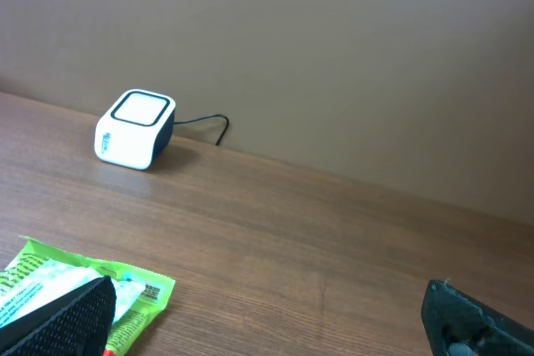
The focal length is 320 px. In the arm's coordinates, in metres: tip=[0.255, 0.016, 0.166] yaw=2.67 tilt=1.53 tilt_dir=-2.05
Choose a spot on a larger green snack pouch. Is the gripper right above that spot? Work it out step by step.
Larger green snack pouch: at (25, 287)
Spot straight below the gripper: below the image
Gap right in the image ≈ -0.152 m
Gap up in the image ≈ 0.102 m
Image right, in the arm's axes = (cos(yaw), sin(yaw)) = (cos(2.67), sin(2.67)) = (-0.891, 0.454)
Image up, in the arm's axes = (-sin(yaw), cos(yaw)) = (-0.454, -0.891)
Move = gap right × image right + gap up × image up = -0.152 × (-0.891, 0.454) + 0.102 × (-0.454, -0.891) = (0.089, -0.160) m
Goal = tip + move = (0.255, 0.016) + (0.089, -0.160) = (0.344, -0.144) m
Distance to move = √(0.089² + (-0.160)²) = 0.183 m
Lined up (within 0.02 m)? 0.183 ≥ 0.02, so no
